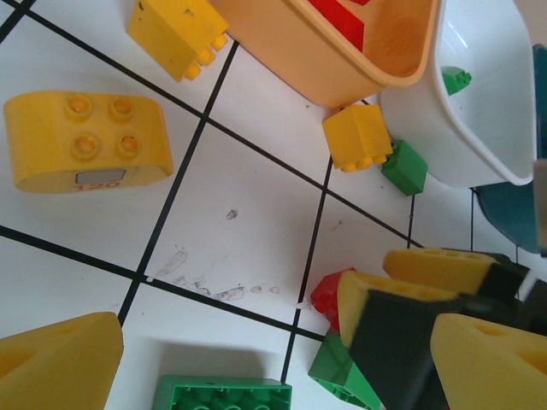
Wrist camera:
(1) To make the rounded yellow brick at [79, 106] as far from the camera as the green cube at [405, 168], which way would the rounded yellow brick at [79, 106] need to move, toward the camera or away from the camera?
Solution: away from the camera
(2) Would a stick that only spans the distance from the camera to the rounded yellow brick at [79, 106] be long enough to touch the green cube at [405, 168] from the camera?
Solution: no
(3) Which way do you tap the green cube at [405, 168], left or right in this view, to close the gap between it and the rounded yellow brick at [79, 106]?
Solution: left
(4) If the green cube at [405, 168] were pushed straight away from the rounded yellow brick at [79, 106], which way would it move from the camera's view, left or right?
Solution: right
